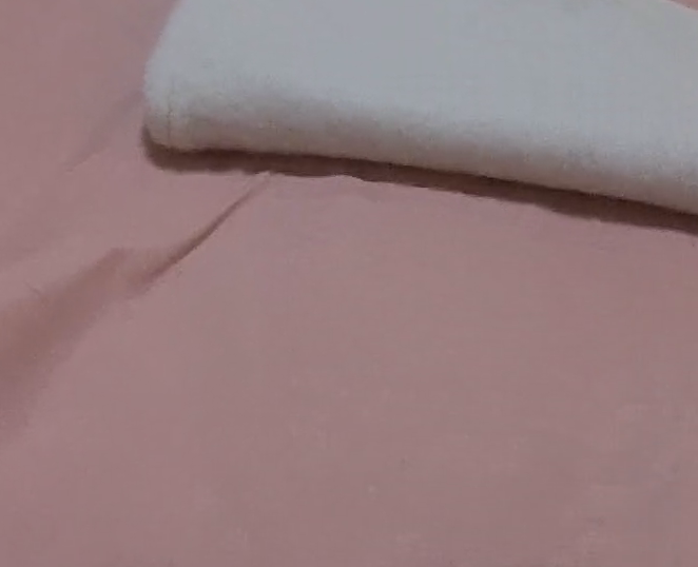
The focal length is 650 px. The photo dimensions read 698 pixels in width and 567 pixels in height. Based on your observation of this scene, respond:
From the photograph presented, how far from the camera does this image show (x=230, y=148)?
254mm

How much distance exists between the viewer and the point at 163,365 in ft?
0.605

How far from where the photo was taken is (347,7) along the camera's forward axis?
0.325m

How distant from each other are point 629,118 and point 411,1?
140mm

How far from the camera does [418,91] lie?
0.269 metres

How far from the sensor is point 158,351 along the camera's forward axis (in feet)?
0.616

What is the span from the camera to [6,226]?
0.220 m

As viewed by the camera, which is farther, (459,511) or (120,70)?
(120,70)

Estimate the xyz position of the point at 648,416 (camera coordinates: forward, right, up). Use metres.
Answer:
(0.191, 0.097, -0.039)

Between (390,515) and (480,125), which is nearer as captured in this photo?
(390,515)

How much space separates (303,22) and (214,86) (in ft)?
0.248

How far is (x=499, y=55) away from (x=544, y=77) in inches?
1.04

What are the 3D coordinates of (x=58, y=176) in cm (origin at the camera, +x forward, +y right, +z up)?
(24.4, -11.6, 4.8)

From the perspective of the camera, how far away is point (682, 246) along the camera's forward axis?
25.7cm

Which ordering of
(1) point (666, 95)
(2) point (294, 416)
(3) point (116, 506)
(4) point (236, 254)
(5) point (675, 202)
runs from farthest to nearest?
(1) point (666, 95)
(5) point (675, 202)
(4) point (236, 254)
(2) point (294, 416)
(3) point (116, 506)

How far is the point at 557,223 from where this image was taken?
9.99 inches

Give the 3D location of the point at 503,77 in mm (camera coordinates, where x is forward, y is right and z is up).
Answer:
(289, 71, 99)

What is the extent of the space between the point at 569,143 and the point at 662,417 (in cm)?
12.4

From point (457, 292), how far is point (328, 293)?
0.144 feet

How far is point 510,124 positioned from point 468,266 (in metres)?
0.073

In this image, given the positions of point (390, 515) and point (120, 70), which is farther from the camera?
point (120, 70)

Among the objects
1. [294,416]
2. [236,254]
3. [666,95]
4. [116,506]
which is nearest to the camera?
[116,506]

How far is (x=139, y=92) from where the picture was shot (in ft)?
0.968
